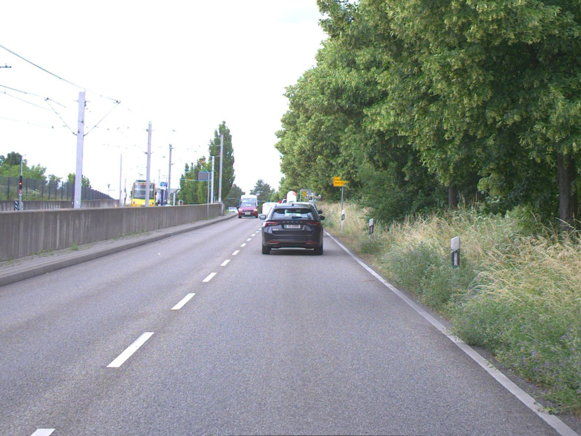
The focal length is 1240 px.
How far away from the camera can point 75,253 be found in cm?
3065

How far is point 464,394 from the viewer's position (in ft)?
33.0

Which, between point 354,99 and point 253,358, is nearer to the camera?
point 253,358

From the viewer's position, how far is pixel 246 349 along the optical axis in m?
12.9

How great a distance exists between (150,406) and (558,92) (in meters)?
9.16

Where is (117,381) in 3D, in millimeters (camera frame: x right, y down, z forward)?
(-1466, 1377, 10599)

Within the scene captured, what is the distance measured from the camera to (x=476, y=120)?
18.0 meters

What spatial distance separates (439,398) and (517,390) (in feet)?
2.85

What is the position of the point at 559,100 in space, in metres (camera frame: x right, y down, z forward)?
(3.59, -1.55, 16.53)

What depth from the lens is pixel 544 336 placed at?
1037cm

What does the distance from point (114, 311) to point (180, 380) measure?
22.0 feet

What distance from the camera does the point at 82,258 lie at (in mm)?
29533

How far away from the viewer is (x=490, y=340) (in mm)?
12465

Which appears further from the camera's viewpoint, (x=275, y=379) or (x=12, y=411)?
(x=275, y=379)

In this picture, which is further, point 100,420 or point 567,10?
point 567,10

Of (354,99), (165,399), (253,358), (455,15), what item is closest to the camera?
(165,399)

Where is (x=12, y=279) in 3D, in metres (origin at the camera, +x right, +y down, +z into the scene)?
(-4.87, 1.07, 21.85)

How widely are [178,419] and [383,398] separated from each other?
1779mm

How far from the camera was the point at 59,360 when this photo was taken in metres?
11.9

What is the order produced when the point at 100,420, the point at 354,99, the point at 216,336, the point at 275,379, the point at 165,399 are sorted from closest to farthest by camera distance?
1. the point at 100,420
2. the point at 165,399
3. the point at 275,379
4. the point at 216,336
5. the point at 354,99

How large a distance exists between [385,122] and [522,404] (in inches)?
925

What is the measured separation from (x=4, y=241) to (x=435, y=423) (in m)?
17.9

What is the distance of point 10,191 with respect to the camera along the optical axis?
215 ft
